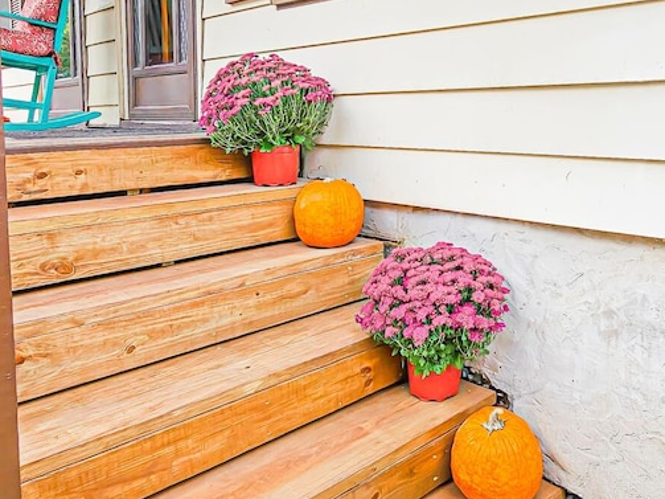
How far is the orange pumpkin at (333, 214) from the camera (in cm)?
211.3
